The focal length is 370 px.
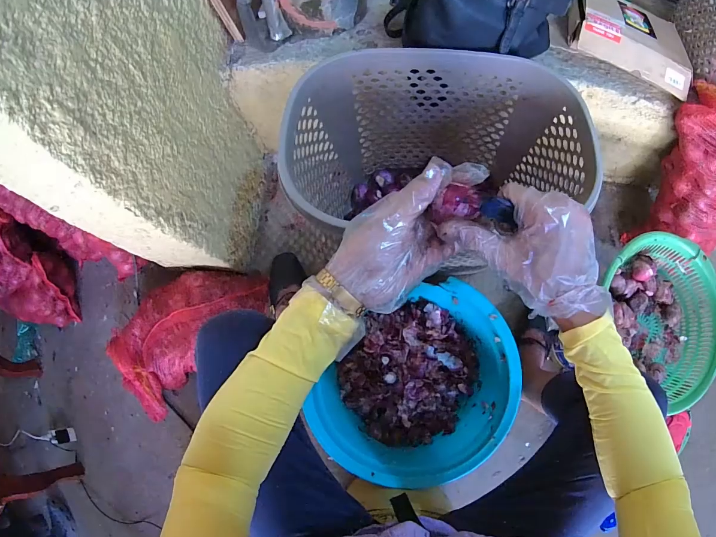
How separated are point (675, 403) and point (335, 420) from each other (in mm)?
627

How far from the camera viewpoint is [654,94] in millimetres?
511

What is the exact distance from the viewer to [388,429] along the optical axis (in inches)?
27.87

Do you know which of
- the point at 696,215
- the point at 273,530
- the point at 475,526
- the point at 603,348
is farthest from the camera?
the point at 696,215

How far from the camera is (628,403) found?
244 millimetres

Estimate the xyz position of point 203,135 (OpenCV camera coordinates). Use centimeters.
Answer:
(-28.2, -23.2, 59.0)

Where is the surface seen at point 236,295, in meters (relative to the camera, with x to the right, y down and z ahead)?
(-0.257, 0.054, 0.745)

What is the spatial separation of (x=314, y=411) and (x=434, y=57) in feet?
2.06

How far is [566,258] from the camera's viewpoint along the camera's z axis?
10.80 inches

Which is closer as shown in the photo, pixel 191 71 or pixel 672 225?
pixel 191 71

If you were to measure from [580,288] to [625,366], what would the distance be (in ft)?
0.28

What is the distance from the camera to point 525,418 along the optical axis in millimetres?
750

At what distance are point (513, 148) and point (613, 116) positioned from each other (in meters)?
0.24

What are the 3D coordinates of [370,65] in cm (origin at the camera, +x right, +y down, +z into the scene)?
(0.8, -32.4, 53.2)

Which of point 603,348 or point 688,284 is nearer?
point 603,348

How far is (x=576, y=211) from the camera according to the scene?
0.28 m

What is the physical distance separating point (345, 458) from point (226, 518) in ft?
1.29

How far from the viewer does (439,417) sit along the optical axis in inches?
28.49

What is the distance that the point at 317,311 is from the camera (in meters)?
0.30

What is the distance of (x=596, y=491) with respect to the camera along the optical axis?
0.936 ft

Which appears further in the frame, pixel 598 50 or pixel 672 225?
pixel 672 225

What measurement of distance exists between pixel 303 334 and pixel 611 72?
0.73 metres

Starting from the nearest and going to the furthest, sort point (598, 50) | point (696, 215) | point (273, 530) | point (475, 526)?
1. point (273, 530)
2. point (475, 526)
3. point (598, 50)
4. point (696, 215)
